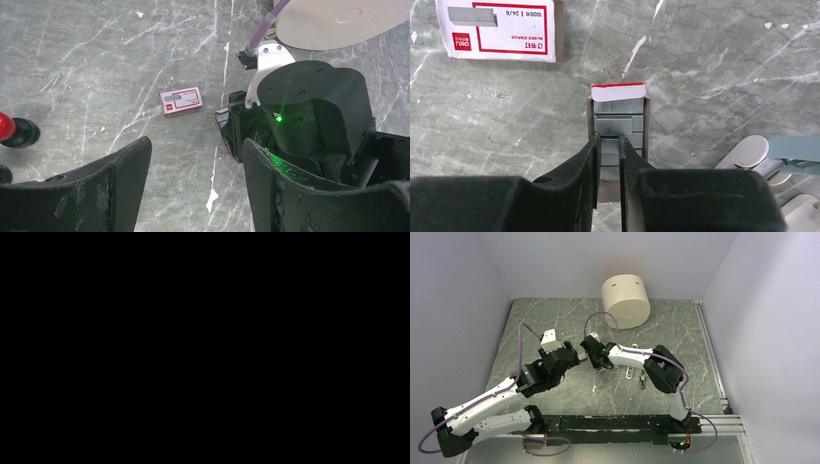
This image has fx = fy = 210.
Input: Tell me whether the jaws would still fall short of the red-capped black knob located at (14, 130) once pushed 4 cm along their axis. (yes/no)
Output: Yes
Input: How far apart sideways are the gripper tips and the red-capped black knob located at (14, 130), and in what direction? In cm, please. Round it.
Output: left by 23
